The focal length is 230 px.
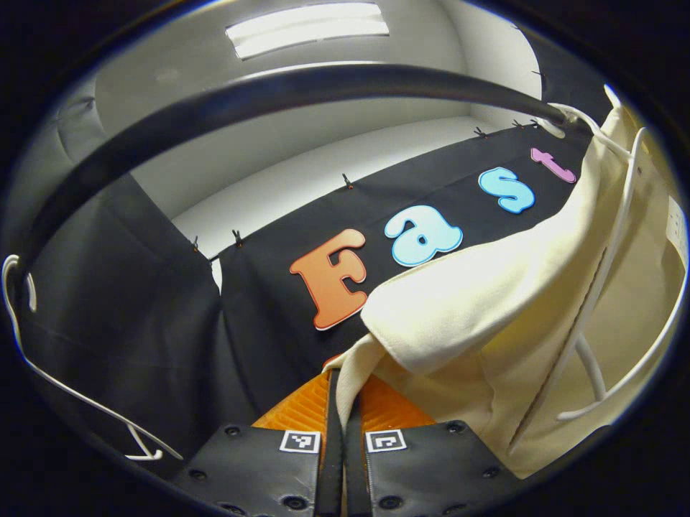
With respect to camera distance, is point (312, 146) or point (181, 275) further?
point (312, 146)

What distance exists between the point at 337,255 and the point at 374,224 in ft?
0.593

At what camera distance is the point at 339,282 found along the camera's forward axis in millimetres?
707

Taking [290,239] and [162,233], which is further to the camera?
[290,239]

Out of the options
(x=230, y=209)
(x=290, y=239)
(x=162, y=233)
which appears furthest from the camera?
(x=230, y=209)

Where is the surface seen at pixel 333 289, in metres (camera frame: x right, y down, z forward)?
(-0.036, 0.109, 0.699)

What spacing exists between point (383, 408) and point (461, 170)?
0.939 meters

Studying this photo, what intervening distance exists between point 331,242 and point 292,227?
8.45 inches

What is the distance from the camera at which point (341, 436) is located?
0.065 m

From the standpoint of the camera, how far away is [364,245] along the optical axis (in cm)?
75.4

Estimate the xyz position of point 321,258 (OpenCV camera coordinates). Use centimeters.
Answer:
(-7.9, -0.1, 77.6)

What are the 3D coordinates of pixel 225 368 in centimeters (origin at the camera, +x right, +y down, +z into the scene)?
(-37.7, 39.1, 57.7)

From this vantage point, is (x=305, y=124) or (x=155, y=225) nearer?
(x=155, y=225)

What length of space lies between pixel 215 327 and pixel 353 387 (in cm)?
77.2

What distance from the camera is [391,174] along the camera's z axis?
0.885 metres

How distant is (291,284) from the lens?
2.477 feet

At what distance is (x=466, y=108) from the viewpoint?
1.703 metres

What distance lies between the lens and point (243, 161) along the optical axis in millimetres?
1586

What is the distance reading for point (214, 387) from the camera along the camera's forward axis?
500 mm

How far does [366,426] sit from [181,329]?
2.266 feet

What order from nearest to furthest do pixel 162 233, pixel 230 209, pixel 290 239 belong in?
pixel 162 233 → pixel 290 239 → pixel 230 209

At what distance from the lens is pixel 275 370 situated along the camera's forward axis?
59.4 centimetres

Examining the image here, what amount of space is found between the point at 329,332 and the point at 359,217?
0.471 metres
